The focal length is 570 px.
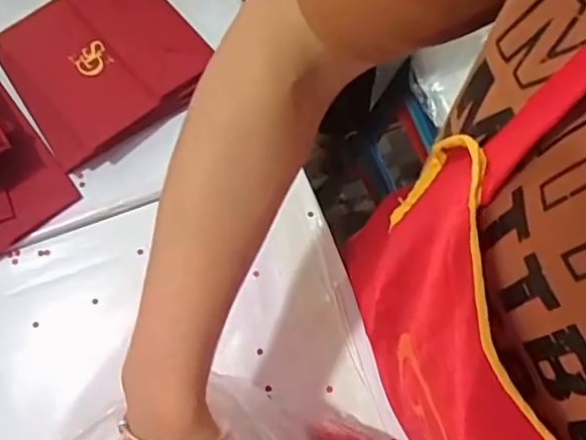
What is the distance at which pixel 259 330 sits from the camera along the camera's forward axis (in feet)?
1.522

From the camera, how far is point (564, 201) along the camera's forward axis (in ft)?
0.551

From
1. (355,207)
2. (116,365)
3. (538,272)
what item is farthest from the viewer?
(355,207)

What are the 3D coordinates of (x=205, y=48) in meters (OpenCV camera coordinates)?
(-0.077, -0.148, 0.502)

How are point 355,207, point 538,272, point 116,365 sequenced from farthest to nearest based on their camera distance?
point 355,207 → point 116,365 → point 538,272

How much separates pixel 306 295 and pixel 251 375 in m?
0.080

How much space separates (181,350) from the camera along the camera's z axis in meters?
0.277

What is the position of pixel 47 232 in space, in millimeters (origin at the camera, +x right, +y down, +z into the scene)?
(-208, 11, 478)

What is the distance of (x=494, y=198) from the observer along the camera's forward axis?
0.201 m

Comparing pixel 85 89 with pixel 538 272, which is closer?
pixel 538 272

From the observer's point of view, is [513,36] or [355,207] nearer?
[513,36]

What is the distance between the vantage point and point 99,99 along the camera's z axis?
48.7cm

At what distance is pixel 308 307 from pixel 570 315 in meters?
0.315

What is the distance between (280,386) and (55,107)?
0.989ft

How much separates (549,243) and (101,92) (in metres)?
0.413

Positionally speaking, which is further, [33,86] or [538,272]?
[33,86]

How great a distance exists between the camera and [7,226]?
1.535 ft

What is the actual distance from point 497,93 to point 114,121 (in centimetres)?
35.9

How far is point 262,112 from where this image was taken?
0.866ft

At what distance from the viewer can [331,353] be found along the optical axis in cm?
46.5

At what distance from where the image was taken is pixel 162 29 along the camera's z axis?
1.651 feet

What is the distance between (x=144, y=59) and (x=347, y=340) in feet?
0.963

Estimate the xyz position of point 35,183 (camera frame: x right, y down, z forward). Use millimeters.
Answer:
(-219, -31, 481)
